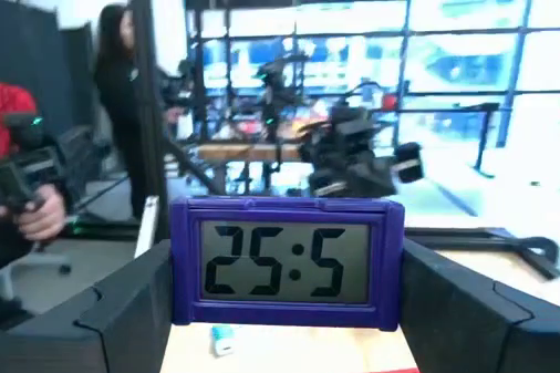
For a two-finger grasp, how wide is the small purple digital clock? In cm, please. Roughly is fine. Digits only.
Answer: 3
Along its longest axis, how long is the small purple digital clock? In cm, please. Roughly is fine. Digits only.
Answer: 6
what depth is the small purple digital clock at
In cm, please. Roughly is fine. Digits only.
Answer: 9
